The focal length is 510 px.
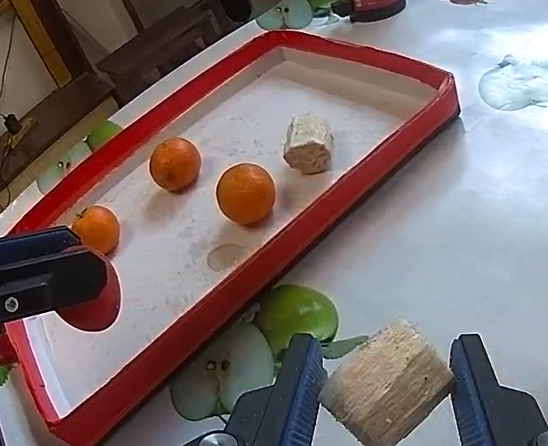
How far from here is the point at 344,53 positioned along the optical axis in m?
0.365

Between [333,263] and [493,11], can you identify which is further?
[493,11]

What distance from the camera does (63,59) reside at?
1.973m

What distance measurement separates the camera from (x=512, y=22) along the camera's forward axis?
0.362m

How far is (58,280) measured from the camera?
17.0 centimetres

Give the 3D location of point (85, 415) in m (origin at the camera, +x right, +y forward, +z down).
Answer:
(-0.094, 0.220, 0.090)

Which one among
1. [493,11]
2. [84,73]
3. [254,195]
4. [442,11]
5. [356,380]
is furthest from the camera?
[84,73]

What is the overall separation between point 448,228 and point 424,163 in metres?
0.054

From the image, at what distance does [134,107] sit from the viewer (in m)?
0.443

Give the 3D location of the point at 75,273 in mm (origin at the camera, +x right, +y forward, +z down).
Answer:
(-73, 174, 18)

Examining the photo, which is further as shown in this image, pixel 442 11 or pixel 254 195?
pixel 442 11

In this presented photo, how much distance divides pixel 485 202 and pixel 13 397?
294 millimetres

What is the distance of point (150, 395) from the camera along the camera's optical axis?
0.248m

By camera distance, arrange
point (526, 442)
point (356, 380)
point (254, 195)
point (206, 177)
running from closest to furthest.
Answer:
point (526, 442)
point (356, 380)
point (254, 195)
point (206, 177)

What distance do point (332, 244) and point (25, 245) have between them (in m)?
0.155

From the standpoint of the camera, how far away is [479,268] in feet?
0.731

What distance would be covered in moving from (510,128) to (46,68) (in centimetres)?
215.3

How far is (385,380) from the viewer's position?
10.9cm

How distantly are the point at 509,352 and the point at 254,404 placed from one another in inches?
5.42

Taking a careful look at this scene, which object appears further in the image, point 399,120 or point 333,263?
point 399,120

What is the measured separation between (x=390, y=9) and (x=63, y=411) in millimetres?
417

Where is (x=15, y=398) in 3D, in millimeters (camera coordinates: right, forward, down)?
(-161, 266, 102)

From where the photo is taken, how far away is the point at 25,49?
1908 millimetres
